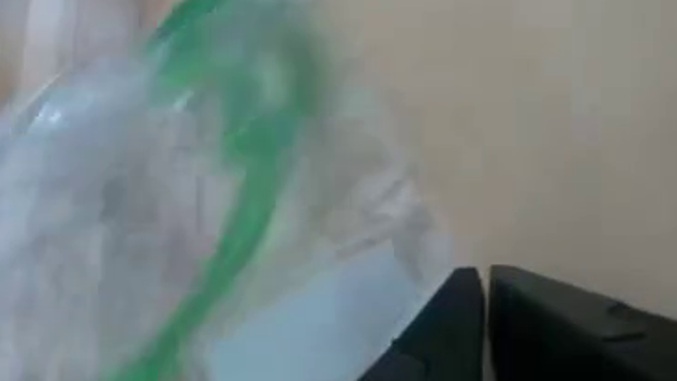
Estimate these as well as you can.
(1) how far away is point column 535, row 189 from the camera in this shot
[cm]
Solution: It's 11.1cm away.
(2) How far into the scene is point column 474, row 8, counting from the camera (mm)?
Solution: 136mm, roughly.
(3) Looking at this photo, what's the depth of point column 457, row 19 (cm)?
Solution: I'd say 13.7cm.
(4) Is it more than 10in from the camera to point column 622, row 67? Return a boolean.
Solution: False
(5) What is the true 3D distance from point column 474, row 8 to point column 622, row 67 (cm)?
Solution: Roughly 3.9cm in a straight line.
